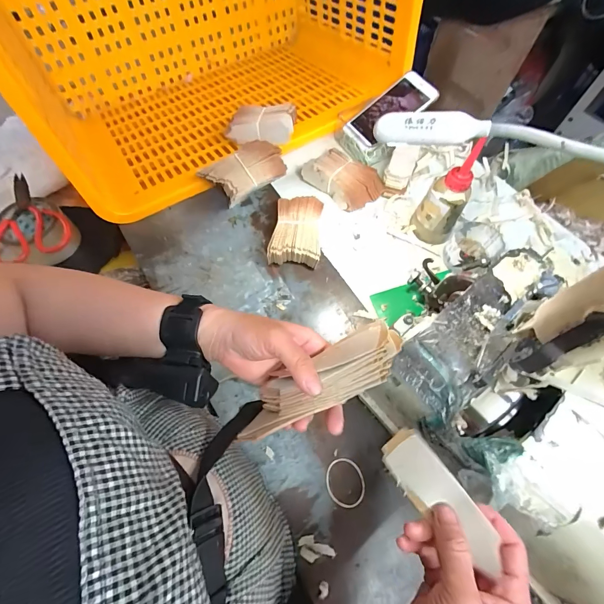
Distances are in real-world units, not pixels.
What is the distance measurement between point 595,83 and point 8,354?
186.0 cm

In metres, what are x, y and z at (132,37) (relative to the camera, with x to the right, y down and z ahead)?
(-0.337, -0.524, 0.658)

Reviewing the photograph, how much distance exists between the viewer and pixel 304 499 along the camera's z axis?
1.283 ft

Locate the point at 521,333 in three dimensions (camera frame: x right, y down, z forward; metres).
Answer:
(0.176, 0.026, 0.267)

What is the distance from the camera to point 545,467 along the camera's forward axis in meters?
0.28

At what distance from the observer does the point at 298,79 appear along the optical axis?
0.70 m

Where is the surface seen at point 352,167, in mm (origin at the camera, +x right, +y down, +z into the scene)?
(82, -219, 542)

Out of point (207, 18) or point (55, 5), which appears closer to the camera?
point (55, 5)

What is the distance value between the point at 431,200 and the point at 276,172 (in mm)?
246

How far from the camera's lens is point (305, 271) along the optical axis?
0.51 m

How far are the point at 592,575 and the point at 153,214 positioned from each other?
26.11 inches

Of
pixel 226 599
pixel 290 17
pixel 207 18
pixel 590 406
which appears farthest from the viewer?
pixel 290 17

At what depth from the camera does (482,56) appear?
4.104 ft

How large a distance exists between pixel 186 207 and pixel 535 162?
82.5 centimetres

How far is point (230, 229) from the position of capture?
54.4 cm

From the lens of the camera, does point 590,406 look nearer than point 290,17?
Yes

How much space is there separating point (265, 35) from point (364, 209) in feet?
1.81

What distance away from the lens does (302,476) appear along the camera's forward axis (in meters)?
0.40

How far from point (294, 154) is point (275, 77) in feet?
0.78

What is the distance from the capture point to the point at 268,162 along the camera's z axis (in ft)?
1.76

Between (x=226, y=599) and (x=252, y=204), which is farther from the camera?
(x=252, y=204)

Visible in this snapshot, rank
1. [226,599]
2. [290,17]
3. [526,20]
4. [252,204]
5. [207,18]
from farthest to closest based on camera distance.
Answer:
[526,20] → [290,17] → [207,18] → [252,204] → [226,599]

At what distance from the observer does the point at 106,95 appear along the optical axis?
698mm
